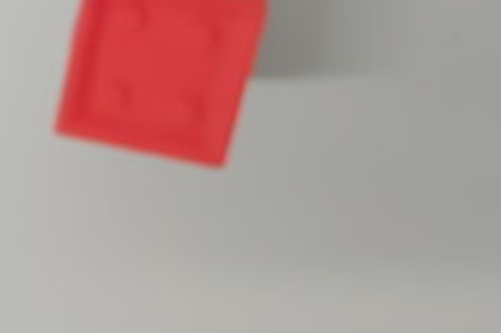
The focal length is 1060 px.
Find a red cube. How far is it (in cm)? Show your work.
Position in the image: (168, 28)
Endpoints: (76, 26), (252, 64)
Size in pixels = √((252 − 76)² + (64 − 26)²) = 180 px
Physical size ≈ 5.4 cm
Distance = focal length × physical size ÷ size in pixels = 1060 × 5.4 ÷ 180 = 31.8 cm
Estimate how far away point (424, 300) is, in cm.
45.3
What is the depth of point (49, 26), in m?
0.418
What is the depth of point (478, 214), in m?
0.443
